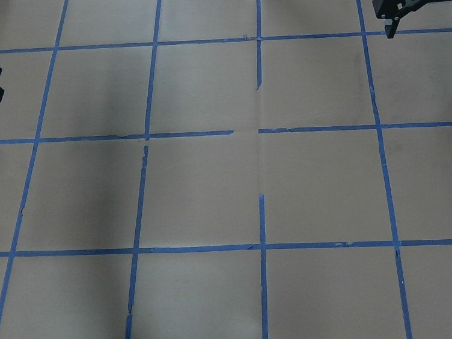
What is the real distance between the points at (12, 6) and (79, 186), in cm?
54.9
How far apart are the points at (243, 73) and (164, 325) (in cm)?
53.6
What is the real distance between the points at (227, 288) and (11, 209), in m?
0.463
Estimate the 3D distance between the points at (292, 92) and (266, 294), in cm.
41.9
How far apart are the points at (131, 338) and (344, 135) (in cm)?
55.4
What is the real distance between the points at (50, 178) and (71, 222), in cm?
10.9
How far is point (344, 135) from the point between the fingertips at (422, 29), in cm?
33.1
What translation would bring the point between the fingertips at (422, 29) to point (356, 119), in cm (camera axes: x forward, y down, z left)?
31.3, 11.0, 1.2
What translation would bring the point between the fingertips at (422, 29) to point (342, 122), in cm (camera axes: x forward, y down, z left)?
30.9, 11.7, 4.1
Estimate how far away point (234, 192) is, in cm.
83.3
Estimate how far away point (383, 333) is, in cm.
71.4
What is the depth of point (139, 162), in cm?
86.7
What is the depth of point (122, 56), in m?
0.988
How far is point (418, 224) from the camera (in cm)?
78.8
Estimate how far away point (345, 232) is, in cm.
79.2
